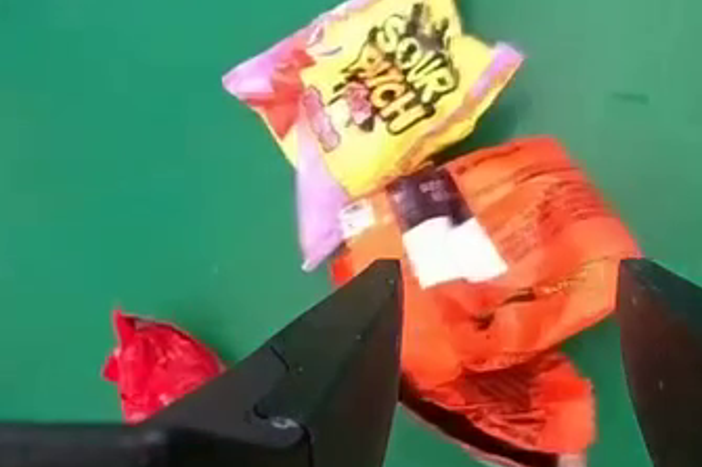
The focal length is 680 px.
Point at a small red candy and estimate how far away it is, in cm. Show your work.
Location: (158, 361)
Edge pixels: (107, 378), (187, 331)
Size in the image = √((187 − 107)² + (378 − 331)²) = 93 px
Physical size ≈ 2.5 cm
Distance = focal length × physical size ÷ size in the image = 680 × 2.5 ÷ 93 = 18.3 cm
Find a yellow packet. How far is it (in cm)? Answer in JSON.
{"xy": [376, 74], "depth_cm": 17.9}
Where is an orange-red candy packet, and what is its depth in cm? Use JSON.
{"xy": [495, 262], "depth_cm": 14.2}
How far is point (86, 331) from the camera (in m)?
0.20
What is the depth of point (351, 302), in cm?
8.7
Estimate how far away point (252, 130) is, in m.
0.21
